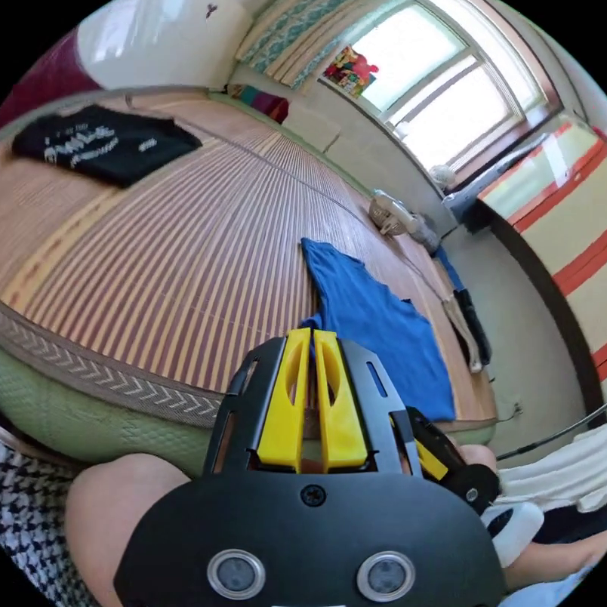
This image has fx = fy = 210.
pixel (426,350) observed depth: 0.977 m
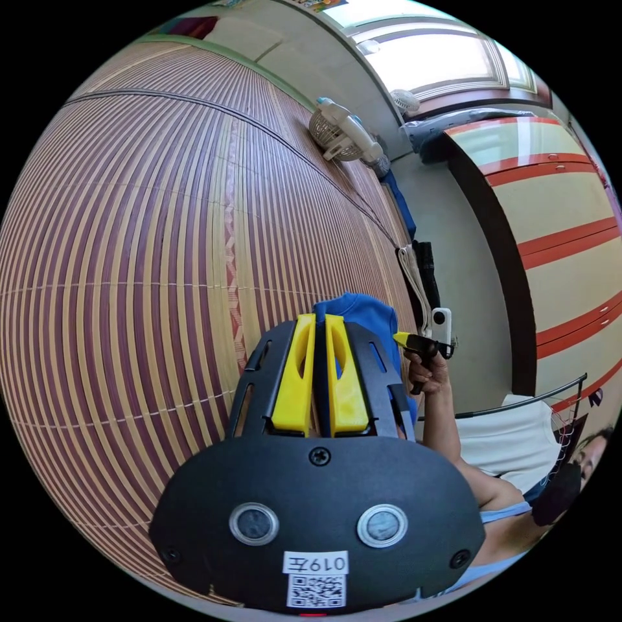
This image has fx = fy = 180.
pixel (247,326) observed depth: 0.260 m
